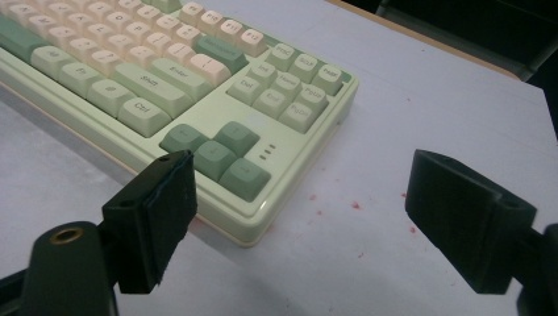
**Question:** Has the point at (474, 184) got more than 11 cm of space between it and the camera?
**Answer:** No.

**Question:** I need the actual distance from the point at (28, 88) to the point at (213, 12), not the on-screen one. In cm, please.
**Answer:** 13.3 cm.

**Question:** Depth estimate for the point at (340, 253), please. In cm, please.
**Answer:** 15.3 cm.

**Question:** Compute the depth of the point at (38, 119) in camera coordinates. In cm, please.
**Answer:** 16.9 cm.

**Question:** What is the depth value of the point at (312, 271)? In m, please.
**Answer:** 0.143 m.

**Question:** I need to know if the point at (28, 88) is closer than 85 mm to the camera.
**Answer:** No.

